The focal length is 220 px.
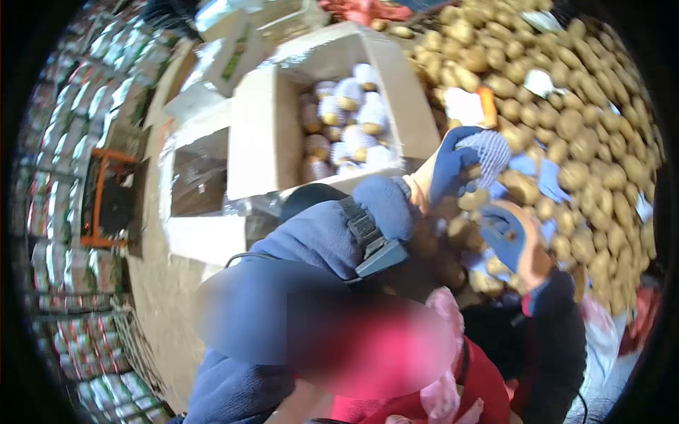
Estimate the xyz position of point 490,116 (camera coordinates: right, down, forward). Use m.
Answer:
(0.430, -0.291, 0.460)

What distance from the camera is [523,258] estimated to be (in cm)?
21.2

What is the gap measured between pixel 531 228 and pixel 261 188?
526mm

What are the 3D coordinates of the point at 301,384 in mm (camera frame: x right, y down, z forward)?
(-37, 161, 162)

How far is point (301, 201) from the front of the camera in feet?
1.329

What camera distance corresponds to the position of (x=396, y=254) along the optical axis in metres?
0.266

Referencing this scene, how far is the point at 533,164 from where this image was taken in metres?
0.452

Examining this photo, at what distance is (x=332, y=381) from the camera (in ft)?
0.590

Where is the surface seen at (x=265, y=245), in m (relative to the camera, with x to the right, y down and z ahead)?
(-0.103, 0.038, 0.284)

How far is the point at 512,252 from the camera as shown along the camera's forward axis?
0.731 ft

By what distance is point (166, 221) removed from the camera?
675 mm

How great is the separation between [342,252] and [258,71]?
24.41 inches

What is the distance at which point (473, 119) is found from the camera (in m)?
0.574

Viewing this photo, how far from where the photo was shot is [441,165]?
255 mm
